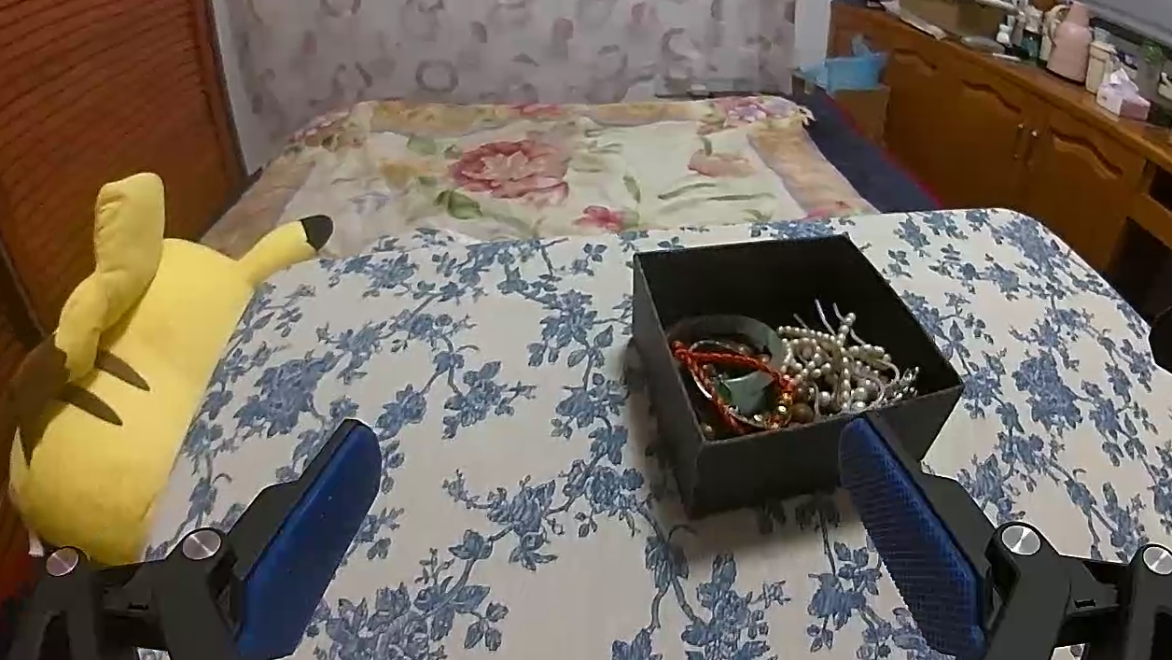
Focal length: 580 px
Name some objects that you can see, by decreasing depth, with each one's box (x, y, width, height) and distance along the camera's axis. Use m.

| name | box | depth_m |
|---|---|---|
| pink thermos | [1046, 2, 47, 82] | 1.185 |
| floral bedspread | [204, 96, 668, 161] | 1.138 |
| wooden cabinet | [1022, 110, 122, 161] | 1.085 |
| black open box | [633, 235, 329, 282] | 0.322 |
| pearl necklace | [777, 300, 140, 117] | 0.281 |
| green bangle | [667, 315, 119, 102] | 0.270 |
| red beaded bracelet | [671, 342, 125, 93] | 0.267 |

